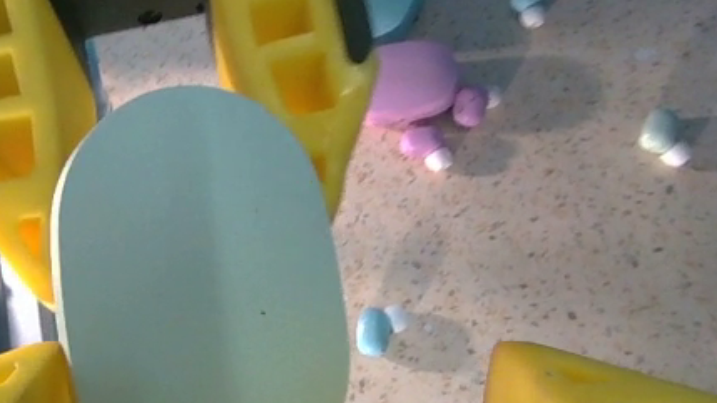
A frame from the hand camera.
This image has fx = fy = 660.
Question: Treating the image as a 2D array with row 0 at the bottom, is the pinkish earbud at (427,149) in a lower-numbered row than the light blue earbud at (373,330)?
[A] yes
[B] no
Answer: [B]

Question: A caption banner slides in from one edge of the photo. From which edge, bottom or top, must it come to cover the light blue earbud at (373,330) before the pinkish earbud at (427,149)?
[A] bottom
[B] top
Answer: [A]

